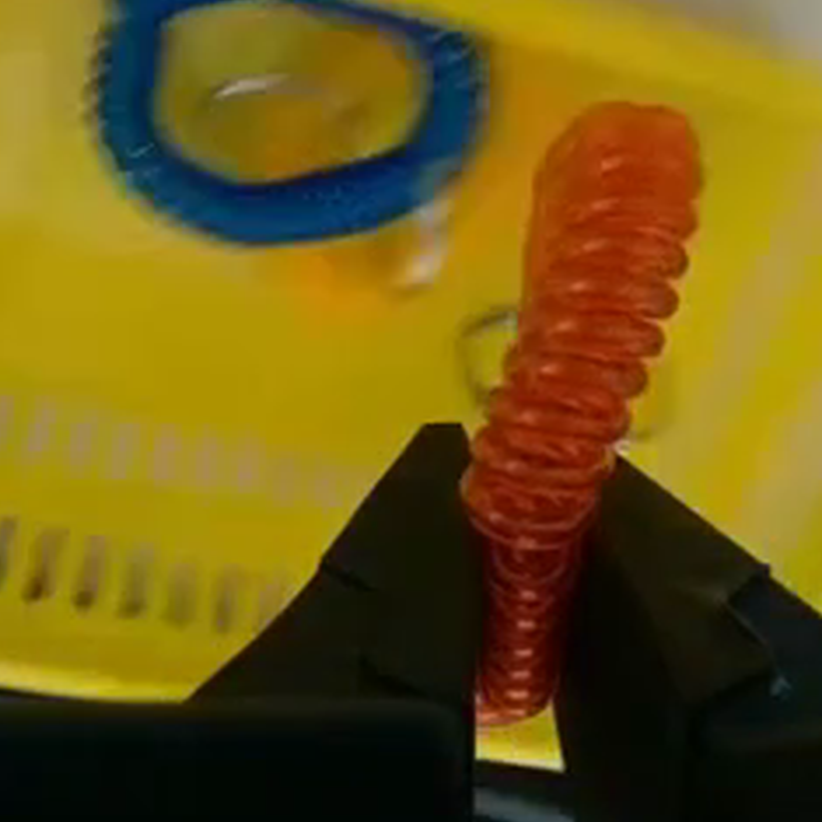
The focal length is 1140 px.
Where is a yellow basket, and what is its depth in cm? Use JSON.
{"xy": [54, 411], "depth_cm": 19.0}
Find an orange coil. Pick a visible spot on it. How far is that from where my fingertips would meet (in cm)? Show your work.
Where the fingertips would meet: at (492, 478), depth ≈ 11.0 cm
Orange coil: at (613, 187), depth ≈ 8.0 cm
Forward = object depth - fingertip depth = 8.0 - 11.0 = -3.0 cm
Right of the fingertips ≈ 0.6 cm
Down from the fingertips ≈ -2.6 cm
Total distance = sqrt(forward^2 + right^2 + down^2) = sqrt((-3.0)^2 + 0.6^2 + (-2.6)^2) = 4.0 cm
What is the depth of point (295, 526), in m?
0.199
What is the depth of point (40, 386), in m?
0.191
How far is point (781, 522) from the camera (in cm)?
17.1
